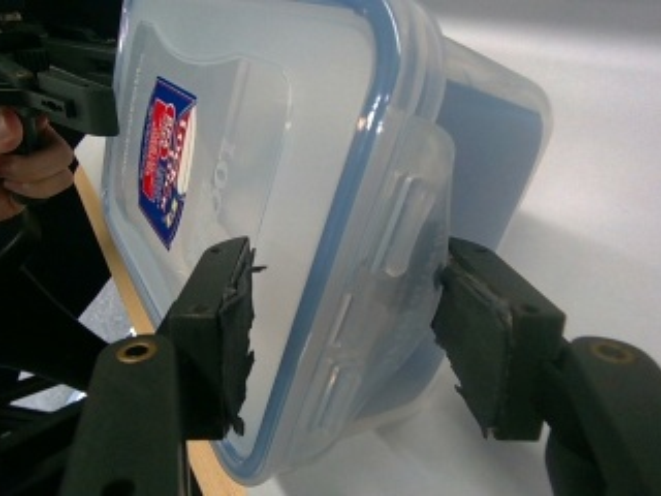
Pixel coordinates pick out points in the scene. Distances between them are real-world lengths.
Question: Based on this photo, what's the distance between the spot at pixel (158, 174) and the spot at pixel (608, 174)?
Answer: 17.5 centimeters

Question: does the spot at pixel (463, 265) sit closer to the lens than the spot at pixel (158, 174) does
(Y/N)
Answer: Y

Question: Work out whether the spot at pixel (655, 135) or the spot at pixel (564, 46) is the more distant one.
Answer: The spot at pixel (564, 46)

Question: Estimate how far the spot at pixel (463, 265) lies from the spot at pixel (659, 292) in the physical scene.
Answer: 8.3 centimeters

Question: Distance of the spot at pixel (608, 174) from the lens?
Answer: 15.7 centimeters

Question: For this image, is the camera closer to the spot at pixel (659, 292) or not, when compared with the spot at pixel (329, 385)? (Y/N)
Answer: N

